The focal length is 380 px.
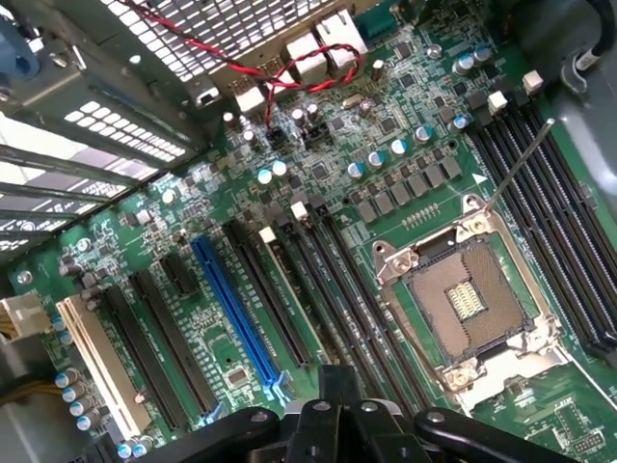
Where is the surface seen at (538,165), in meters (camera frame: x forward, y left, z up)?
(0.201, -0.123, 0.038)

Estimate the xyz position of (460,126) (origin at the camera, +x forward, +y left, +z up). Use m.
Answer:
(0.201, -0.081, 0.058)

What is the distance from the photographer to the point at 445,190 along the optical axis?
210 mm

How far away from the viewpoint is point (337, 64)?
0.603ft

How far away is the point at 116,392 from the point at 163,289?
2.37 inches

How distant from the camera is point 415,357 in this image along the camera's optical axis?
0.697 ft

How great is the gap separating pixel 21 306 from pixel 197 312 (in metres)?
0.10

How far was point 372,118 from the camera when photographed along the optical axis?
21.2 cm

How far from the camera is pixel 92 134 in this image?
141 millimetres

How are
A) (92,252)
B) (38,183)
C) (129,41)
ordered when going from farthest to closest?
1. (92,252)
2. (38,183)
3. (129,41)

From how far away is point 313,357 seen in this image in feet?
0.71

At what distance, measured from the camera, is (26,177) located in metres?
0.15

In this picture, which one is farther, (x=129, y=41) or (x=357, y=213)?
(x=357, y=213)

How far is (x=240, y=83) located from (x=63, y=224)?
130 mm

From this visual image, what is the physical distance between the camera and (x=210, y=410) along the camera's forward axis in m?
0.21

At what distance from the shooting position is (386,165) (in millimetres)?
212

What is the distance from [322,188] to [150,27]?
4.46 inches

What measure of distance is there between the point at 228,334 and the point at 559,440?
7.67 inches

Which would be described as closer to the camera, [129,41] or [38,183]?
[129,41]

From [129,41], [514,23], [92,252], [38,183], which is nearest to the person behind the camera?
[129,41]

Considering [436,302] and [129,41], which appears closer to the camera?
[129,41]

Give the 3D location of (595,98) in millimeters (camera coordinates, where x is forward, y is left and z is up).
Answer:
(183, -141, 67)

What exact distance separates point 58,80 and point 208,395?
0.571 feet
